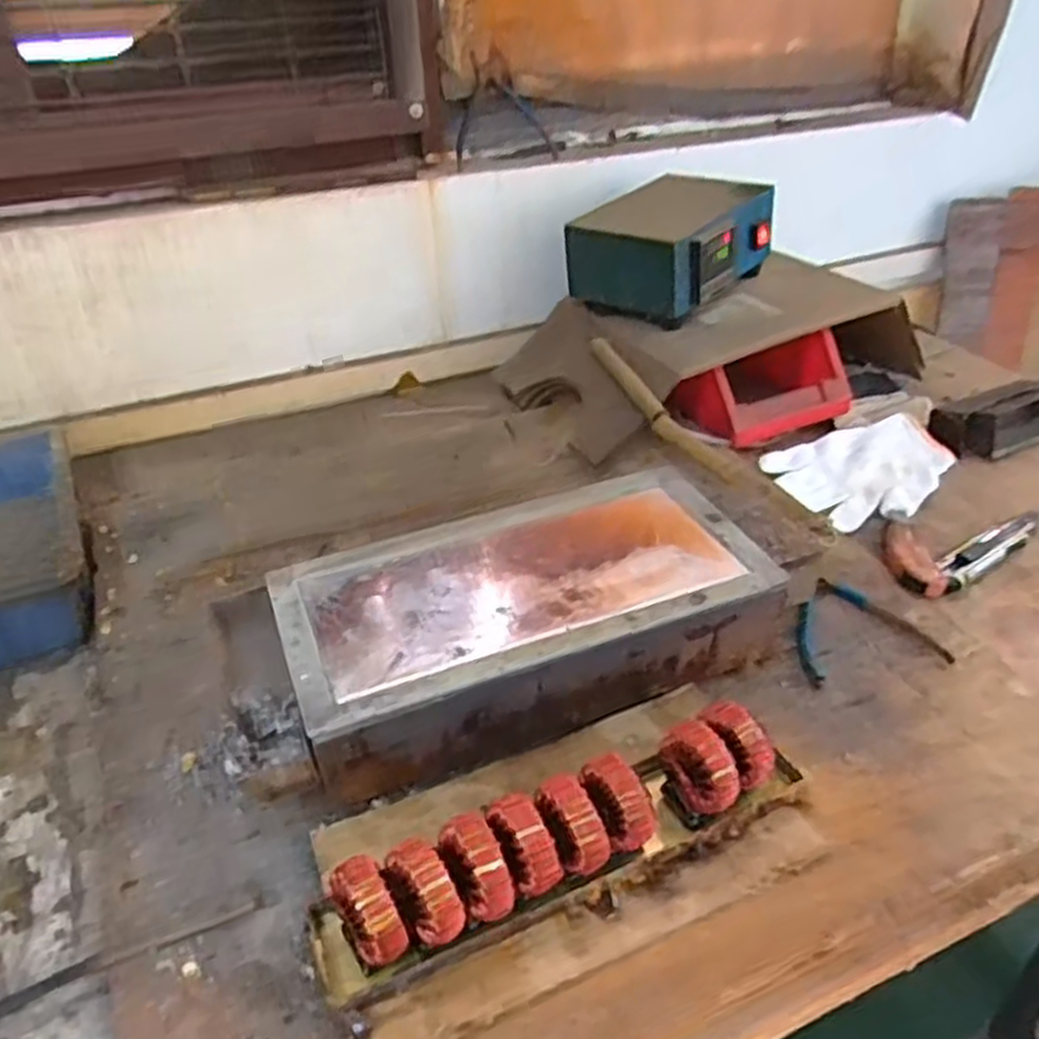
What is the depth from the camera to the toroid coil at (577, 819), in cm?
47.6
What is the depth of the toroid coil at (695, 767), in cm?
50.5
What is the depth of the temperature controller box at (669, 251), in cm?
95.7
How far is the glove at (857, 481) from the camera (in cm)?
86.4
